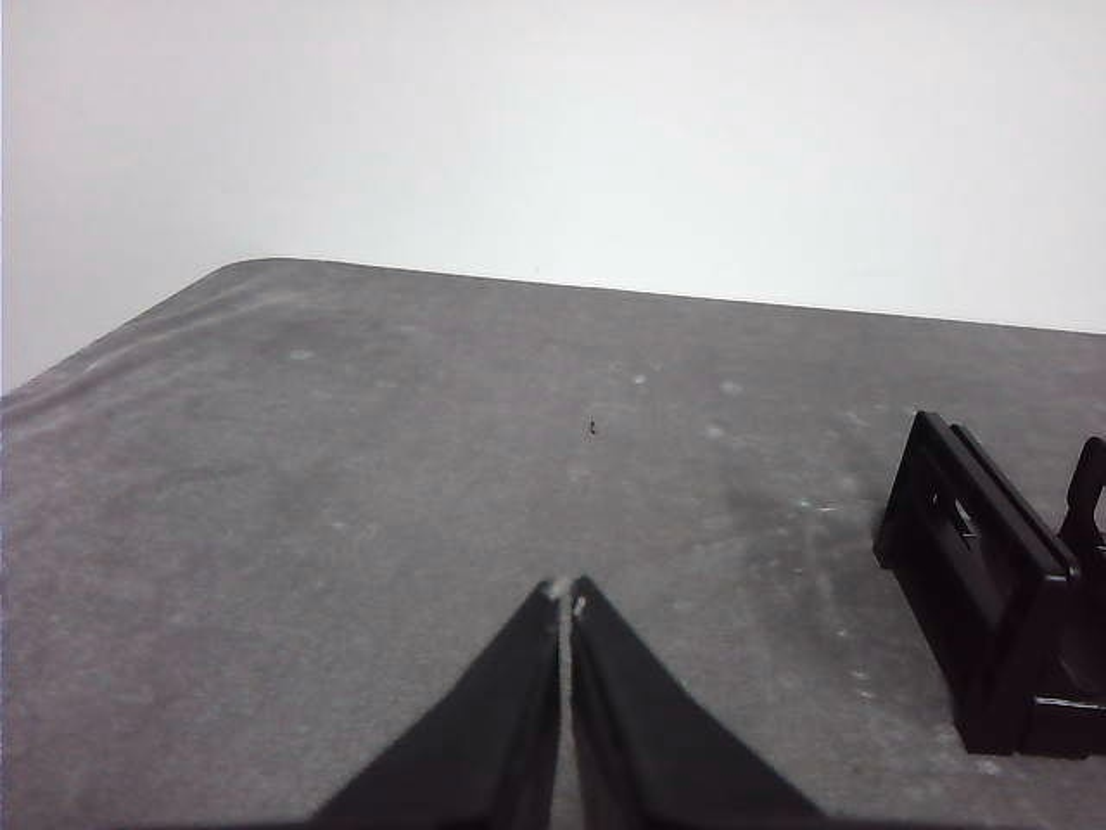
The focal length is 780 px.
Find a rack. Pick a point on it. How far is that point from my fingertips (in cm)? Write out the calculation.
Where the fingertips would meet: pixel (572, 604), depth ≈ 12.3 cm
Rack: pixel (984, 595), depth ≈ 29.5 cm
Forward = object depth - fingertip depth = 29.5 - 12.3 = 17.2 cm
Right of the fingertips ≈ 15.5 cm
Down from the fingertips ≈ 3.8 cm
Straight-line distance = √(forward² + right² + down²) = √(17.2² + 15.5² + 3.8²) = 23.5 cm
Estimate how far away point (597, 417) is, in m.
0.50
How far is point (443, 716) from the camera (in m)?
0.08
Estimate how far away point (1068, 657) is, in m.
0.32
